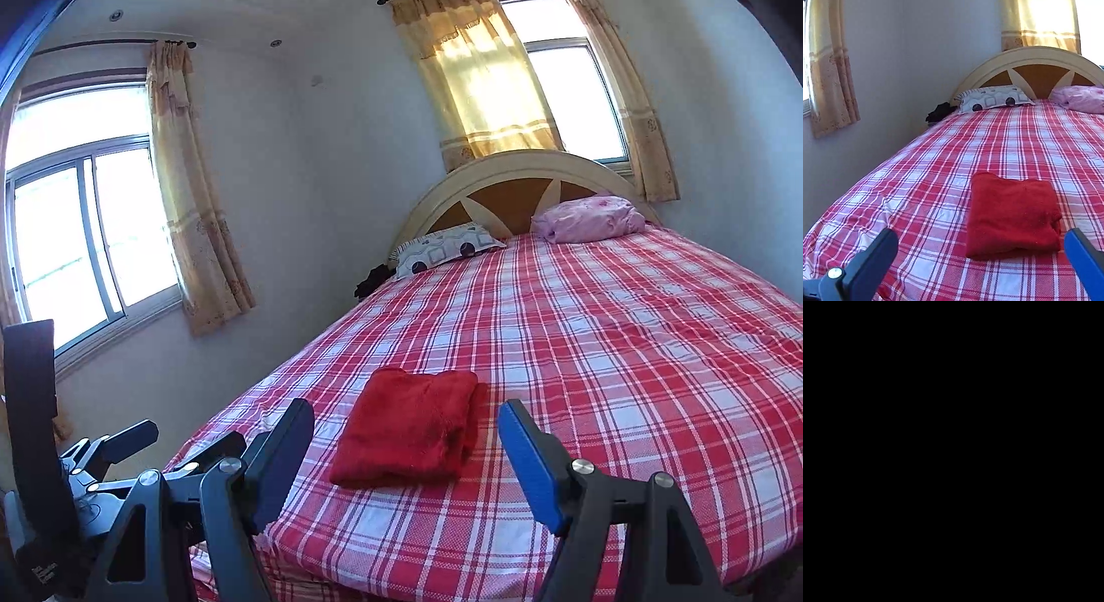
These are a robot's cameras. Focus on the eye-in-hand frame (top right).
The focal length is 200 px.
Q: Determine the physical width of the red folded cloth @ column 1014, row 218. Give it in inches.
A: 7.6 inches.
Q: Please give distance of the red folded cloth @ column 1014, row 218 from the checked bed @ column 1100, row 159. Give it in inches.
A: 18.2 inches.
